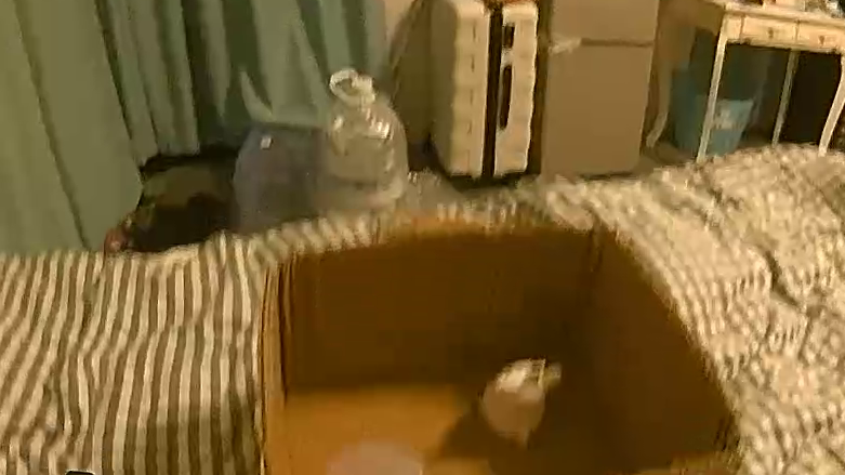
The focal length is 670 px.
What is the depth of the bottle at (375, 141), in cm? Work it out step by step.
Real size ~ 23.3 cm
Endpoints: (324, 141), (406, 141)
Size in the image = 406 - 324 = 82 px
Distance = focal length * real size / size in the image = 670 * 23.3 / 82 = 190.4 cm
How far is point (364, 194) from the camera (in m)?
1.861
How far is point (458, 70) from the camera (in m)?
1.915
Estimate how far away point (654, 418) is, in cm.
44.5
